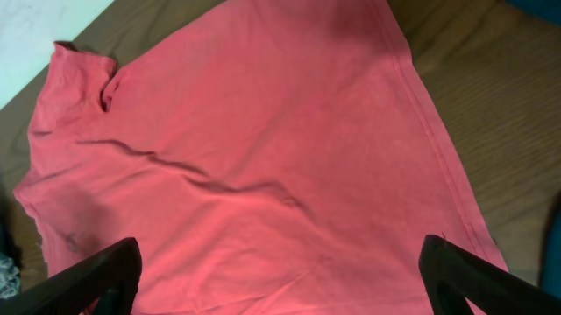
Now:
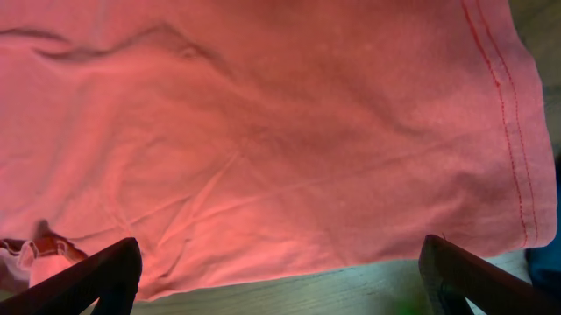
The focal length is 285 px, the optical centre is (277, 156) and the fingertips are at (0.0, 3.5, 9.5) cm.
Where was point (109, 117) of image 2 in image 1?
[219, 228]
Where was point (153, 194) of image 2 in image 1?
[232, 289]
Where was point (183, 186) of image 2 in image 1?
[259, 288]
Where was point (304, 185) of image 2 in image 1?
[352, 304]
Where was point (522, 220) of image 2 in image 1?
out of view
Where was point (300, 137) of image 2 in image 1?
[354, 269]
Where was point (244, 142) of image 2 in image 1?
[313, 264]
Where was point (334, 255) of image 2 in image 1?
out of view
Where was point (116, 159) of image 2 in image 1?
[212, 257]
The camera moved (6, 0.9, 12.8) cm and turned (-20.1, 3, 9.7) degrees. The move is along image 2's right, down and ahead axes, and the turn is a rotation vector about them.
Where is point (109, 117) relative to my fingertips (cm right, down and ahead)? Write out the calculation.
In image 1: (219, 228)
Lens distortion: small
Without the rotation = (219, 228) rotated by (20.1, -3, -9.7) degrees = (210, 137)
Disparity in x = 210 − 109 = 101 px
Pixels from centre = 210 − 277 = -67 px
Depth = (focal length × move right − pixels from centre × move ahead) ÷ disparity = (285 × 6 − (-67) × 12.8) ÷ 101 = (1710 − (-857.6)) ÷ 101 = 2567.6 ÷ 101 = 25.4 cm
Right of the camera ≈ -15.2 cm
Down from the camera ≈ -3.5 cm
Offset = (right, down, depth) − fingertips = (-15.2, -3.5, 25.4) − (0.0, 3.5, 9.5) = (-15.2, -7.0, 15.9) cm
Is that point where the fingertips would close? no
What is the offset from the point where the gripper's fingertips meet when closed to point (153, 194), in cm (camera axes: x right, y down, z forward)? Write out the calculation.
In image 1: (232, 289)
Lens distortion: small
Without the rotation = (232, 289) rotated by (20.1, -3, -9.7) degrees = (235, 188)
Disparity in x = 235 − 153 = 82 px
Pixels from centre = 235 − 277 = -42 px
Depth = (focal length × move right − pixels from centre × move ahead) ÷ disparity = (285 × 6 − (-42) × 12.8) ÷ 82 = (1710 − (-537.6)) ÷ 82 = 2247.6 ÷ 82 = 27.4 cm
Right of the camera = (x − centre x) × depth ÷ focal length = (153 − 277) × 27.4 ÷ 285 = -11.9 cm
Down from the camera = (y − centre y) × depth ÷ focal length = (194 − 156) × 27.4 ÷ 285 = 3.7 cm
Offset = (right, down, depth) − fingertips = (-11.9, 3.7, 27.4) − (0.0, 3.5, 9.5) = (-11.9, 0.2, 17.9) cm
Is that point where the fingertips would close? no
